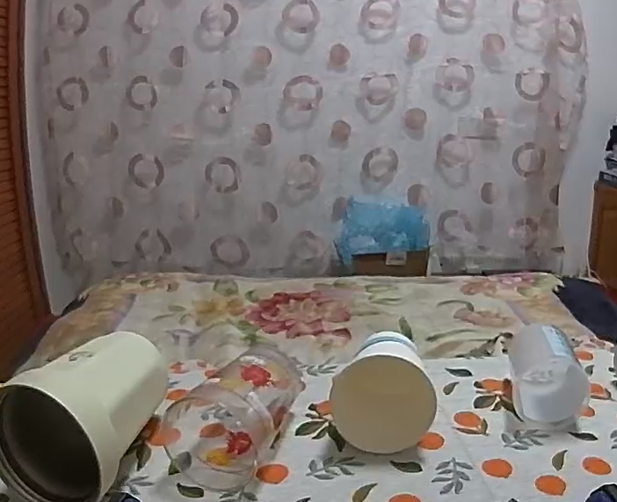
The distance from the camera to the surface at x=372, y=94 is 2.15 m.
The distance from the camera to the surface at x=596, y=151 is 2.19 m.
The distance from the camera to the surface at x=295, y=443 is 0.36 m.
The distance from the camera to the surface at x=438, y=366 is 0.47 m.
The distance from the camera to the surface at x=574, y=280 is 1.52 m.
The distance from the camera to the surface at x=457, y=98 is 2.14 m.
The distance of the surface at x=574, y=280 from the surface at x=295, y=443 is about 1.43 m.
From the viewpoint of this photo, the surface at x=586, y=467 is 0.31 m away.
